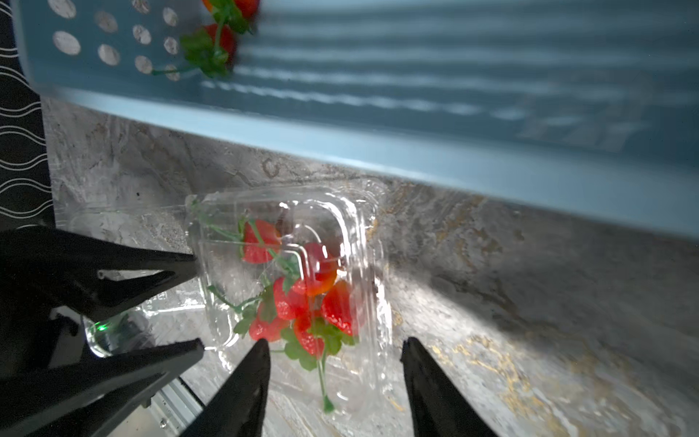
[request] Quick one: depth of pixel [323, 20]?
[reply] 0.126 m, roughly.
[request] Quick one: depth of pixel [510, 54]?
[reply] 0.093 m, roughly.
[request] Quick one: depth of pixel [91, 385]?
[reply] 0.100 m, roughly.
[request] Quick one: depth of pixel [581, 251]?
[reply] 0.092 m, roughly.
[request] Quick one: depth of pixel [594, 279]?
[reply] 0.092 m, roughly.
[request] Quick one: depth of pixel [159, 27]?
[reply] 0.149 m, roughly.
